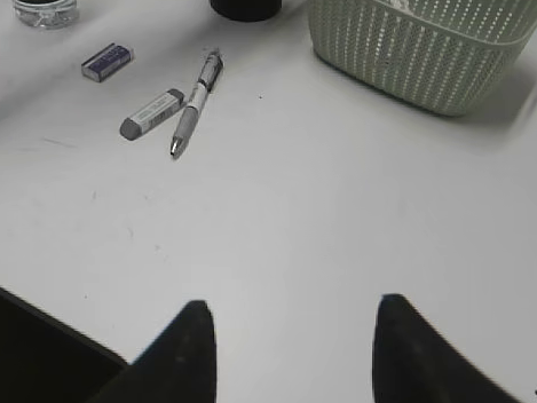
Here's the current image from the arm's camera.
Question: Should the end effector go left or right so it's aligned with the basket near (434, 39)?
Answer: right

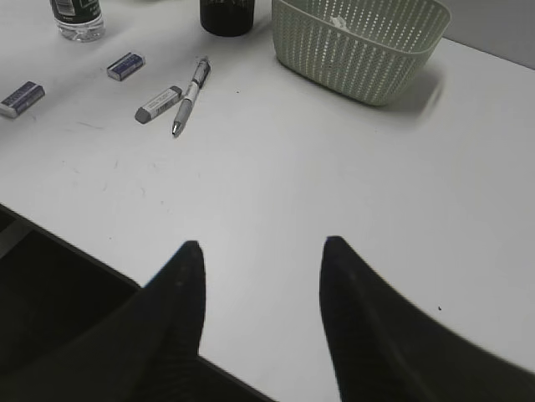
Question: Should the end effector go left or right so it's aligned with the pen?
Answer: left

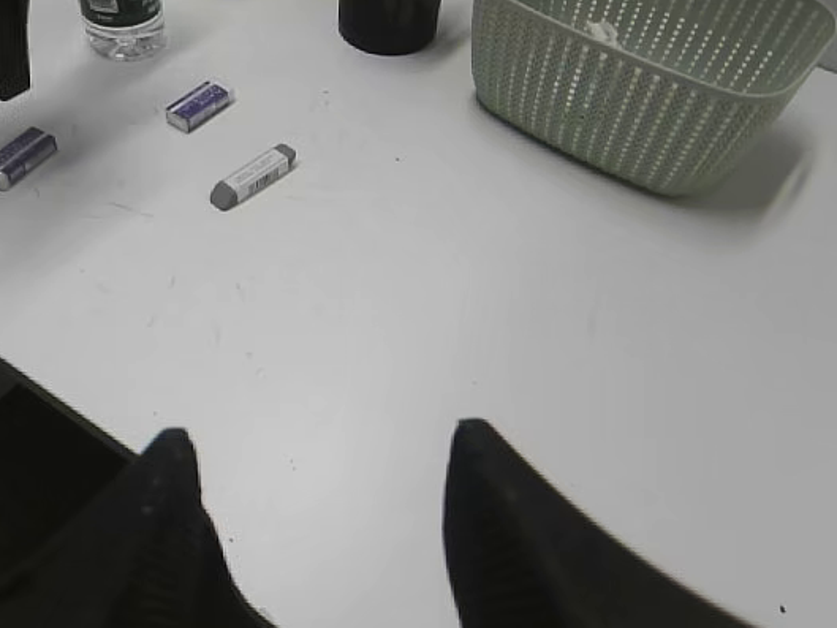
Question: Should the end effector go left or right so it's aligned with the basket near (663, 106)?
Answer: right

